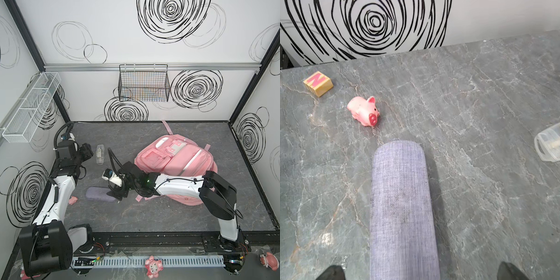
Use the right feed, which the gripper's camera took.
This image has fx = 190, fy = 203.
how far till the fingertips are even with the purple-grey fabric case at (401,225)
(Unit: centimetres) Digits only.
7.0

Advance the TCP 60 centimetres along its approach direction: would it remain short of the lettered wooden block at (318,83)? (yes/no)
No

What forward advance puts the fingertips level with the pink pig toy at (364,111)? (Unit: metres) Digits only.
0.187

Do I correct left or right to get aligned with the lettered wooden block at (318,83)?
left

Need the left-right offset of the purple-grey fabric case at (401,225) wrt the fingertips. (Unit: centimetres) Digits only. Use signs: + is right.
-1.5

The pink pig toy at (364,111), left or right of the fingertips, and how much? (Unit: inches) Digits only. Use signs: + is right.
-2.7

